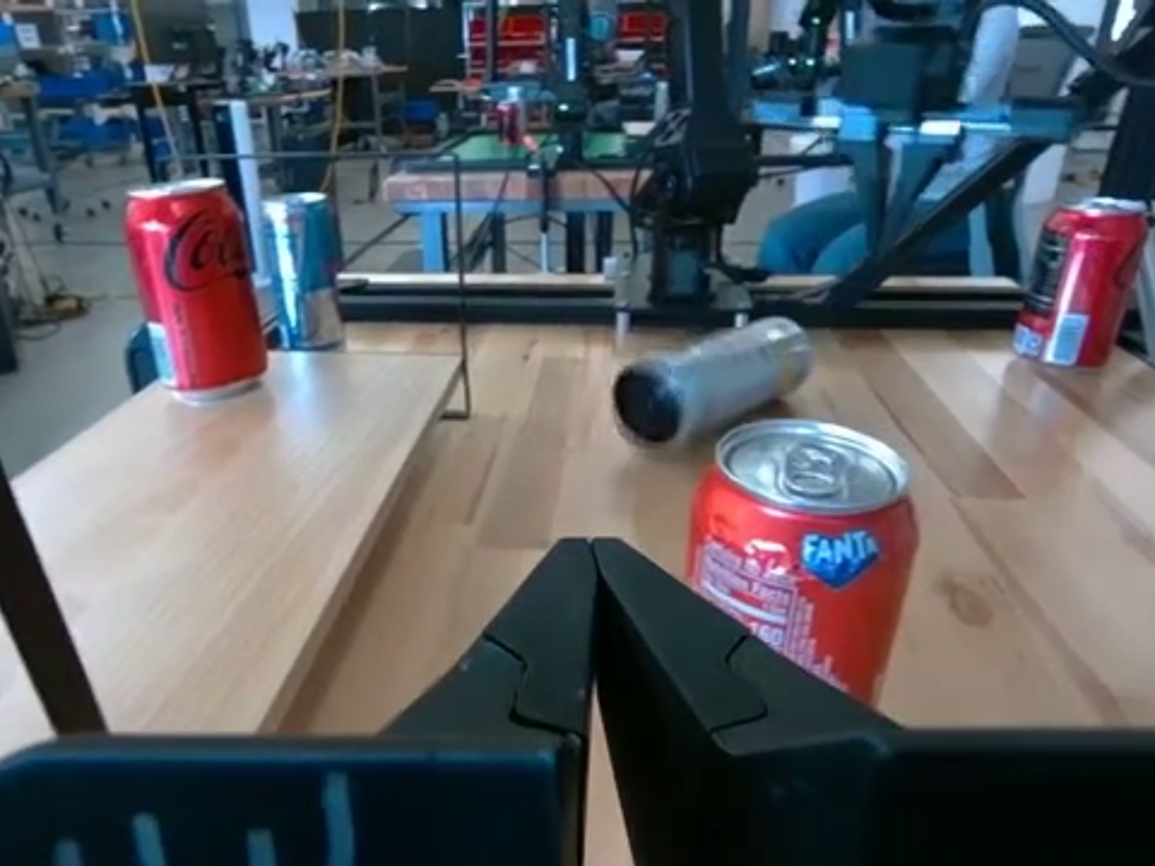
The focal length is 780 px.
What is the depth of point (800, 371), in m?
0.548
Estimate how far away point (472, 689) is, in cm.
6.4
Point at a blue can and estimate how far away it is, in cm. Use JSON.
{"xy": [301, 229], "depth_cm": 61.7}
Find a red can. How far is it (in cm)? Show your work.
Pixel: (802, 532)
Edge pixels: (691, 521), (908, 578)
Apparent size = √((908 − 691)² + (578 − 521)²) = 224 px
Actual size ≈ 6.1 cm
Depth = focal length × actual size ÷ apparent size = 780 × 6.1 ÷ 224 = 21.2 cm
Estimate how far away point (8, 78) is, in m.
3.791
